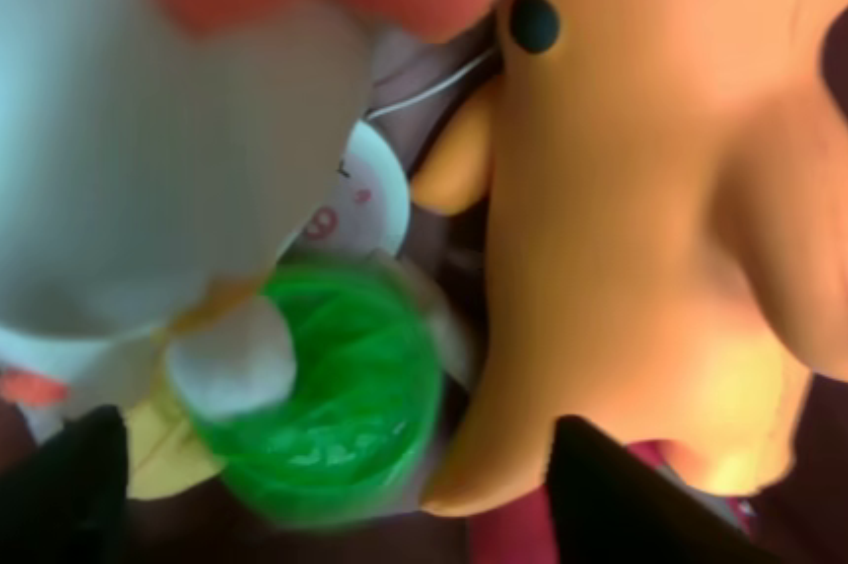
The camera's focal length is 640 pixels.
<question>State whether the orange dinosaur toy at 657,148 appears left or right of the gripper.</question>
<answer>Should be right.</answer>
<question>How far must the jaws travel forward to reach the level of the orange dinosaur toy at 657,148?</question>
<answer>Still 2.0 cm.</answer>
